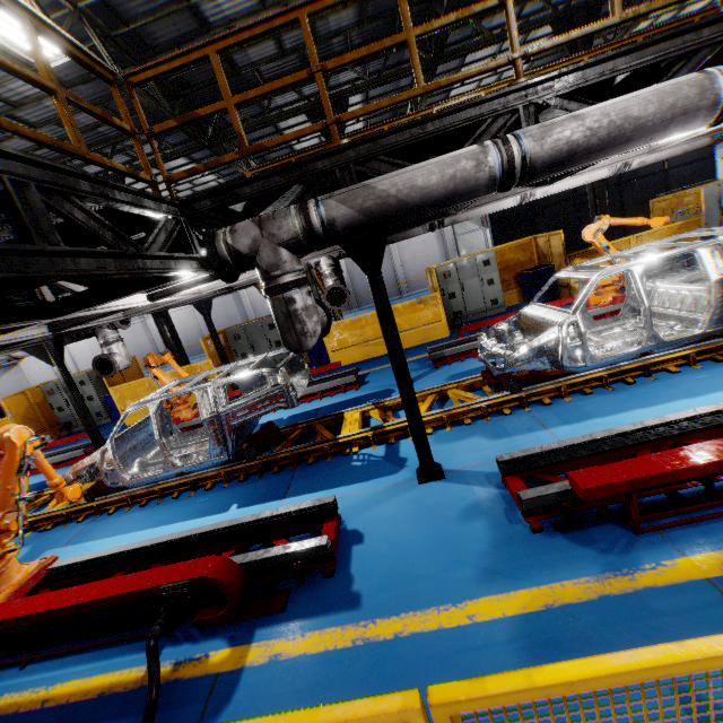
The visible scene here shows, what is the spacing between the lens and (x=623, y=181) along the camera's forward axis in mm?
16500

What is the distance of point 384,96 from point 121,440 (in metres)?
15.7

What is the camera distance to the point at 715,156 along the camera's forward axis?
80.8 ft

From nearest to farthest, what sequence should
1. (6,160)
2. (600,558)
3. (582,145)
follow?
(6,160) → (600,558) → (582,145)

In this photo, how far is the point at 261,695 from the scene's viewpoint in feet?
9.36

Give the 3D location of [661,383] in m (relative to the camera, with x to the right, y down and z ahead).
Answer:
(4.53, 0.33, 5.46)

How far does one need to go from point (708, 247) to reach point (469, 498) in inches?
198

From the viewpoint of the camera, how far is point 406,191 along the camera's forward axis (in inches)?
138

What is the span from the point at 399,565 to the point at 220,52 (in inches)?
222

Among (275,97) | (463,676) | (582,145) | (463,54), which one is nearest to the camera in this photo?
(463,676)

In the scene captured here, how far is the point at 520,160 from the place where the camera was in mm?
3430

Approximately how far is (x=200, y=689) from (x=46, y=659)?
218cm

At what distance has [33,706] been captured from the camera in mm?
3344

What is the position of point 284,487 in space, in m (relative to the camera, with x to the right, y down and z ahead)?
(-1.24, 2.02, 5.79)

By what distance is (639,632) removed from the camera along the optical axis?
252 cm

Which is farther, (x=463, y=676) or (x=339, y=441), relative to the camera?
(x=339, y=441)

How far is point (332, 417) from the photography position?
293 inches

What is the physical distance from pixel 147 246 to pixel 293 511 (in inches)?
130

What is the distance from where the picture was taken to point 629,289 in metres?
6.96

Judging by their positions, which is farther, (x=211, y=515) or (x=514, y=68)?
(x=211, y=515)

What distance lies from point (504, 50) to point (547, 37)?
65.7 inches

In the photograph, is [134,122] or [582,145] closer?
[582,145]

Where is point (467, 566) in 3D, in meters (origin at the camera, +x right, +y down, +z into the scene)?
(1.00, 1.94, 3.42)
